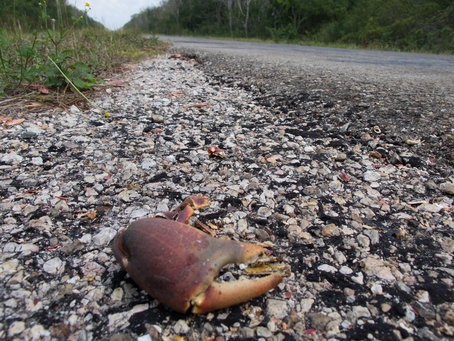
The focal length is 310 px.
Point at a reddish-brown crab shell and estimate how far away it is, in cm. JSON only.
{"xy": [188, 265], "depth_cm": 13.8}
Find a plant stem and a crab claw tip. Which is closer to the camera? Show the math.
Plant stem: at (75, 86), depth ≈ 42.3 cm
Crab claw tip: at (233, 293), depth ≈ 14.6 cm
Comparison: 14.6 < 42.3
Closer: crab claw tip
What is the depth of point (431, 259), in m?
0.186
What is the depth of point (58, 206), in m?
0.223
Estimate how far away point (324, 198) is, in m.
0.246
